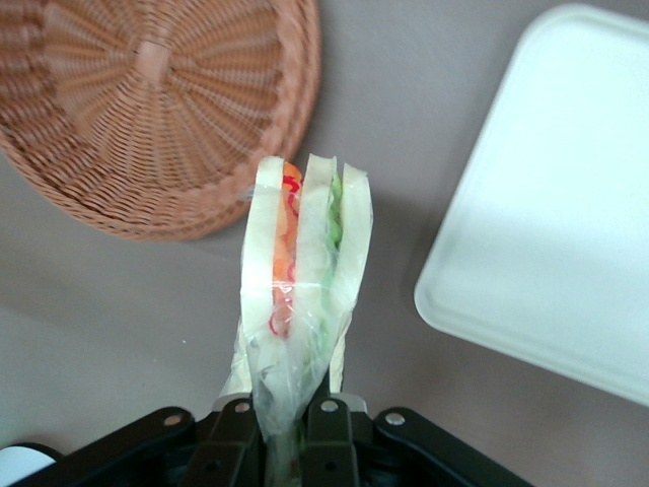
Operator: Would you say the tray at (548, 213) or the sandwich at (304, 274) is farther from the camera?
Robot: I'd go with the tray.
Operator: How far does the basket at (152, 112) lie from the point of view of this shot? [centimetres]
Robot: 34.1 centimetres or so.
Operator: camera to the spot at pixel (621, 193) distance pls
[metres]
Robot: Around 0.303 metres.
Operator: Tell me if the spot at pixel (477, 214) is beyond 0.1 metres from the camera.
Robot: Yep.
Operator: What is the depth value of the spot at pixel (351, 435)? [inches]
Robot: That's 4.0 inches.
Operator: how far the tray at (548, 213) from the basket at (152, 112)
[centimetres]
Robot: Around 34.4 centimetres, point to point.
